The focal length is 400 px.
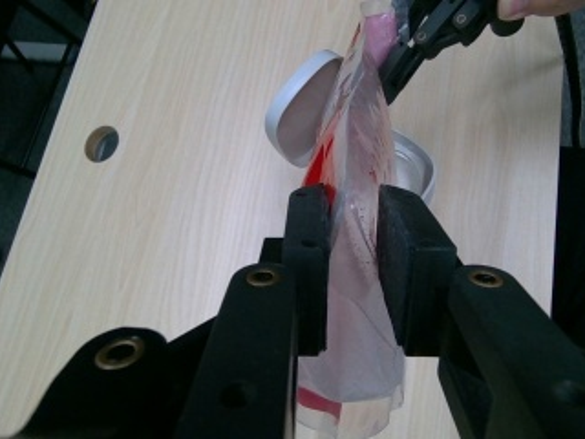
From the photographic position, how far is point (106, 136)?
1.707ft

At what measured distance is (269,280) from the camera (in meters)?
0.077

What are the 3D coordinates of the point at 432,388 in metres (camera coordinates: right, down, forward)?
(0.123, 0.149, 0.339)

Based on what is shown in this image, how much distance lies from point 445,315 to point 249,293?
0.041 m

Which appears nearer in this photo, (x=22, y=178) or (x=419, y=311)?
(x=419, y=311)

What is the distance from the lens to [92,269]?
471 mm

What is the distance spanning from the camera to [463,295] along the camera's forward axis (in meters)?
0.070

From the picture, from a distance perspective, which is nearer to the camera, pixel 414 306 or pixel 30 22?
pixel 414 306

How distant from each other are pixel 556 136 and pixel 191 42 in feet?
1.435

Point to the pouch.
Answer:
(359, 156)

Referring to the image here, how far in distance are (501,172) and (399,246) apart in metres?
0.336

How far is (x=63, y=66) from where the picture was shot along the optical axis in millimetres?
1429

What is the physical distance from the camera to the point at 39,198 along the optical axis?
52.1 cm

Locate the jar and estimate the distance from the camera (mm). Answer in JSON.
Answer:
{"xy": [414, 169], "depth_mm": 304}

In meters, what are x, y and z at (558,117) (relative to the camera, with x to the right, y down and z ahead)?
(0.258, -0.099, 0.362)

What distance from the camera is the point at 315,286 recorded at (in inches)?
3.24

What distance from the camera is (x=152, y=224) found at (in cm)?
46.4

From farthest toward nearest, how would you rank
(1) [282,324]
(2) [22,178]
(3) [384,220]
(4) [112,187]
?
(2) [22,178], (4) [112,187], (3) [384,220], (1) [282,324]

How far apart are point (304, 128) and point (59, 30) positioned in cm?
123.0
